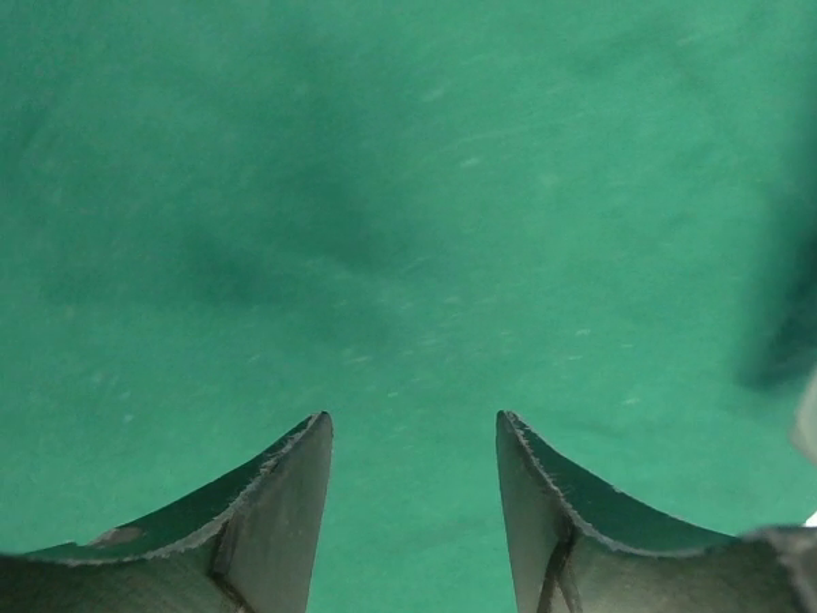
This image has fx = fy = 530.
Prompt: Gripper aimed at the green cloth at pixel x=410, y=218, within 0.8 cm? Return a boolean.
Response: False

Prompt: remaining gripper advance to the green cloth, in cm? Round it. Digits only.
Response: 7

